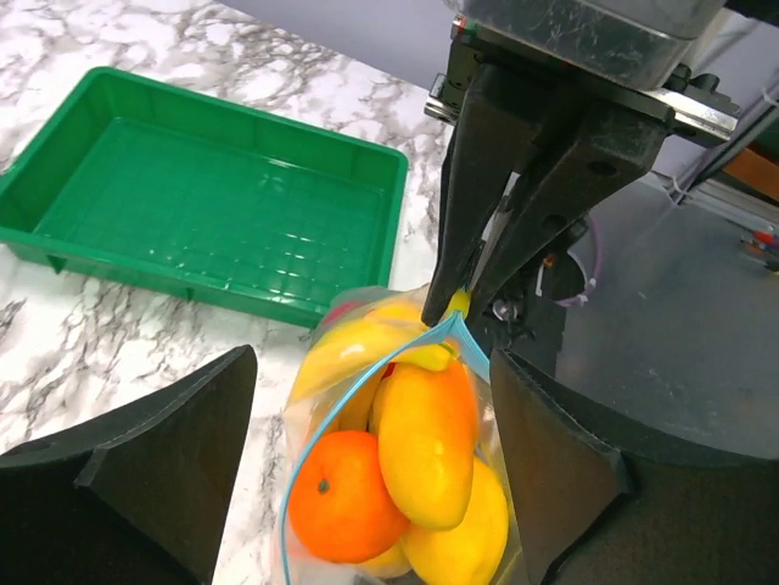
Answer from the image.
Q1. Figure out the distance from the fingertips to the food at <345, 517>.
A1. around 0.148 m

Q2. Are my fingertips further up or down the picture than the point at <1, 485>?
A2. up

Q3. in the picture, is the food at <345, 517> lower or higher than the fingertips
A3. lower

